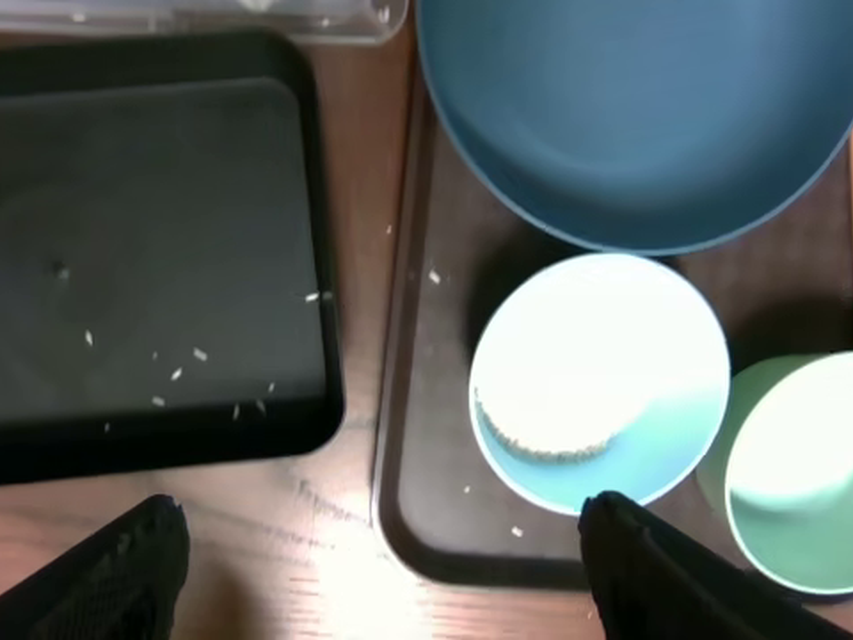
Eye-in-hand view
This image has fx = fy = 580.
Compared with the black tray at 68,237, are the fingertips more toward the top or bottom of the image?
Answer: bottom
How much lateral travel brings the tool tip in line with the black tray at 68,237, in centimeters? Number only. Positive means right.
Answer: -15.3
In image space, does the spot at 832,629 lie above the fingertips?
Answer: no
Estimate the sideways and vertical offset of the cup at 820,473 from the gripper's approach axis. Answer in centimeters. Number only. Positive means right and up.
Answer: 24.1, -13.9
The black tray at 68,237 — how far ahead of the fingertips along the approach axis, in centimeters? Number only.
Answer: 20.1
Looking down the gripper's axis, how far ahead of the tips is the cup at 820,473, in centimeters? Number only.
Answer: 17.3
